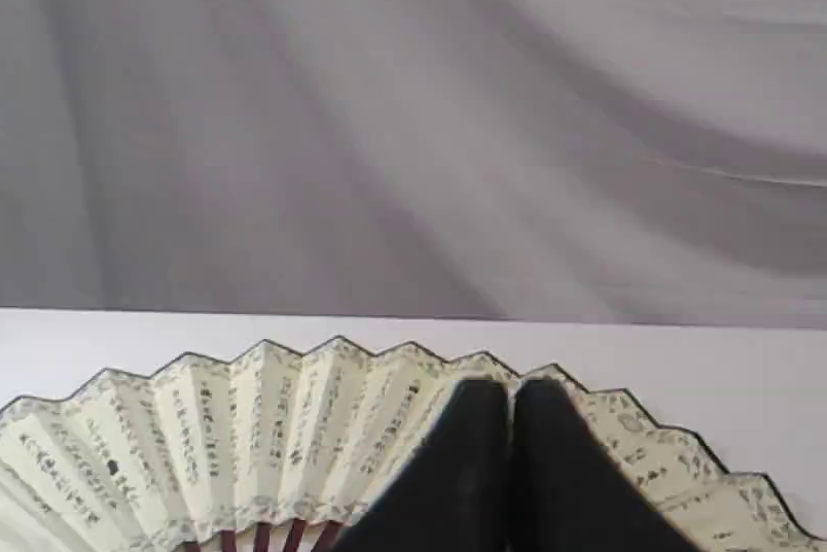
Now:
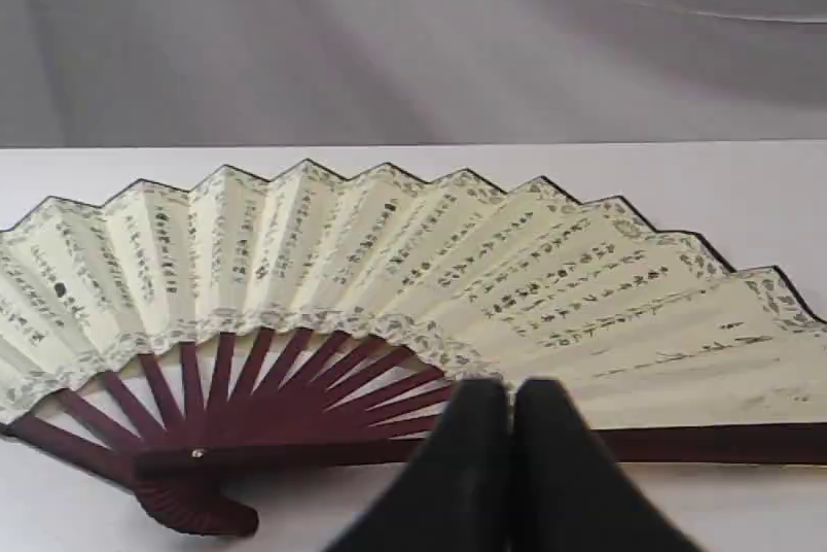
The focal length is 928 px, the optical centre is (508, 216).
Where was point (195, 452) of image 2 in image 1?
out of view
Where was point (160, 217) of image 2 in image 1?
[205, 394]
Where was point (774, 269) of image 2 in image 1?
[763, 477]
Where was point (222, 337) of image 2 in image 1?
[259, 527]
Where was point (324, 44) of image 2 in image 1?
[353, 184]
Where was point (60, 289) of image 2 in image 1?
[113, 467]
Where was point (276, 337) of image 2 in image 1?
[307, 529]
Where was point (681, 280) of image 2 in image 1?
[679, 482]
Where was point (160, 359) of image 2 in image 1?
[203, 547]
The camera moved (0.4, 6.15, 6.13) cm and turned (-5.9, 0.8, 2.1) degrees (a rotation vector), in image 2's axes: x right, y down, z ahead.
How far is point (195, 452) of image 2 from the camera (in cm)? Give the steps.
Same point in image 1: out of view, so can't triangulate
Estimated depth ≈ 36.7 cm
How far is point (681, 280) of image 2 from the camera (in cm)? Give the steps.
Same point in image 1: (679, 482)
Lens distortion: small
With the camera's turn undone = (679, 482) rotated by (5.9, -0.8, -2.1) degrees = (669, 375)
Shift in y = 375 - 280 = 95 px
Pixels from centre = 375 - 216 = 159 px
Depth = (focal length * move down - pixels from centre * move ahead) / shift = (928 * 6.15 - 159 * 6.13) / 95 = (5707.2 - 974.67) / 95 = 4732.53 / 95 = 49.8 cm
